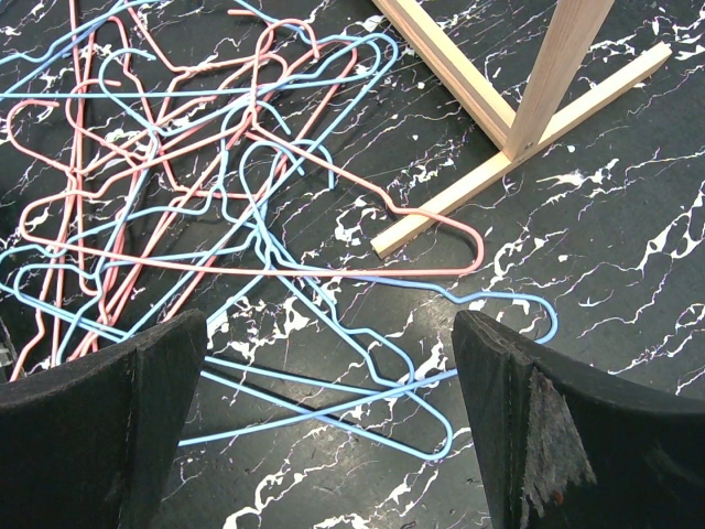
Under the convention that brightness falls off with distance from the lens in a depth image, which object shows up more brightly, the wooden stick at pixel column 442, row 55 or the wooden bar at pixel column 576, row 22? the wooden bar
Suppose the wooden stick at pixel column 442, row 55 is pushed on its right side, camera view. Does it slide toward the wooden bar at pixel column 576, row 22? no
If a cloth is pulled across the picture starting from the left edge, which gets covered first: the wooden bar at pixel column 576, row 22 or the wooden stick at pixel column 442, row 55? the wooden stick
